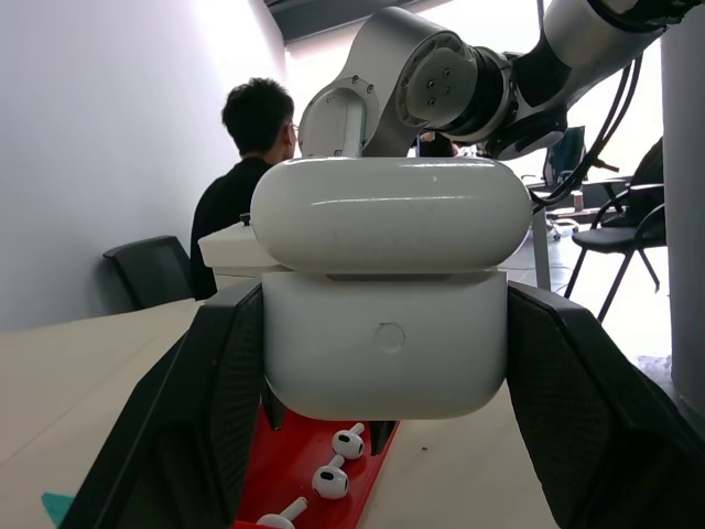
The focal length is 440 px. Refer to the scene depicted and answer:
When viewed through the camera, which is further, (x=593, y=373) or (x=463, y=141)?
(x=463, y=141)

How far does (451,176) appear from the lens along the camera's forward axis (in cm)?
8.0

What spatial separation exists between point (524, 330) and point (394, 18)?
24.4cm

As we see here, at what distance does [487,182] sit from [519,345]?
0.108ft

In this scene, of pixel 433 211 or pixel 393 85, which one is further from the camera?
pixel 393 85

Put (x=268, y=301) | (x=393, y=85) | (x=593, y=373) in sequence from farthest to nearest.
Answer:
(x=393, y=85)
(x=268, y=301)
(x=593, y=373)

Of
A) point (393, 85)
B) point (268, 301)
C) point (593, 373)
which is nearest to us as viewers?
point (593, 373)

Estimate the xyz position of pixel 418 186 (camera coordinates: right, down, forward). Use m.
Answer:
(0.012, -0.015, 0.079)

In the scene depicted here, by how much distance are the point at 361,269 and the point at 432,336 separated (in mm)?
19

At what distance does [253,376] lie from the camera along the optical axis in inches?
3.20

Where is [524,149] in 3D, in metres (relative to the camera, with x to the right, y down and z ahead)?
(0.136, -0.093, 0.341)

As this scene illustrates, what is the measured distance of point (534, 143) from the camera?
0.334m

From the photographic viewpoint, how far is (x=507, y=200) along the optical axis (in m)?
0.079

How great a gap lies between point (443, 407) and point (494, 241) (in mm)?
33

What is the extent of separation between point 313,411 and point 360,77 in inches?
9.32

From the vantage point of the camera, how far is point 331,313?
85mm

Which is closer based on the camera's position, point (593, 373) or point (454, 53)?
point (593, 373)

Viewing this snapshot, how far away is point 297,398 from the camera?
87mm

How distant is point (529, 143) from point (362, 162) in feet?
0.966

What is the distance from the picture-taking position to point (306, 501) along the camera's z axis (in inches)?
9.23

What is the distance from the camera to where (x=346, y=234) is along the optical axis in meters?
0.079

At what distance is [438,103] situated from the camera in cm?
28.4

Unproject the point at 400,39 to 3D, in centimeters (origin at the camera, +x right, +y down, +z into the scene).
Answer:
(2.9, -13.6, 25.8)
